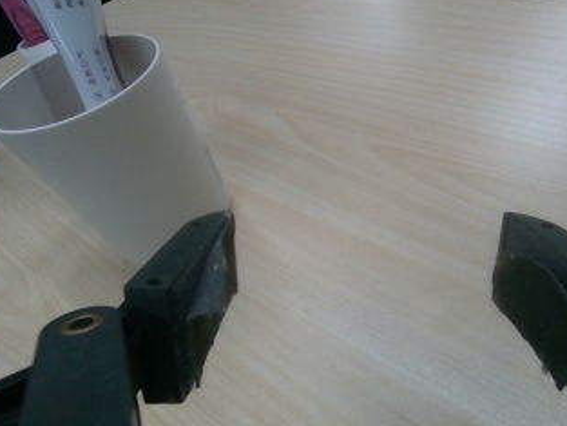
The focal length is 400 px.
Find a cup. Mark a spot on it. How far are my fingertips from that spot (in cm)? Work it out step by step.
Where the fingertips would meet: at (360, 231), depth ≈ 11.2 cm
Cup: at (120, 156), depth ≈ 16.7 cm
Ahead = object depth − fingertip depth = 16.7 − 11.2 = 5.5 cm
Right of the fingertips ≈ -9.8 cm
Down from the fingertips ≈ -2.8 cm
Total distance = √(ahead² + right² + down²) = √(5.5² + (-9.8)² + (-2.8)²) = 11.6 cm
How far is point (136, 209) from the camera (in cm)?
19.2
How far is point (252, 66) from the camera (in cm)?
35.3
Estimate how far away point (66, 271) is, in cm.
23.0
